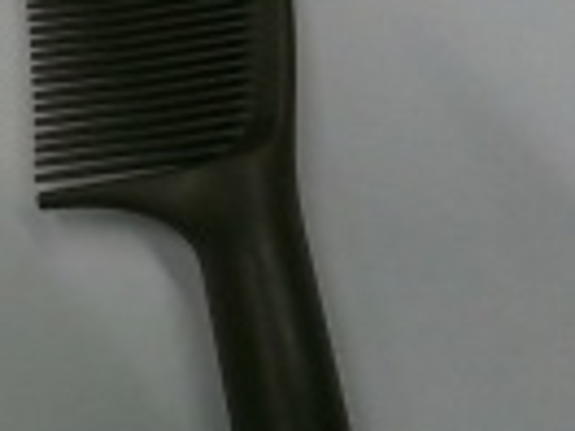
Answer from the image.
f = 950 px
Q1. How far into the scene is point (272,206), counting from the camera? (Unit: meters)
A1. 0.163 meters

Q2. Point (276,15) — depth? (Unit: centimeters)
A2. 17.4 centimeters

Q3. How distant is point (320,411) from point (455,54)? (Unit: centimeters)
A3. 7.8 centimeters

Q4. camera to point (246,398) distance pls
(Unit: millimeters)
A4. 154 millimeters

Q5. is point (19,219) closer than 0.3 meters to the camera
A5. yes

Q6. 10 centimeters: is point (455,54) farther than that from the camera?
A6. yes

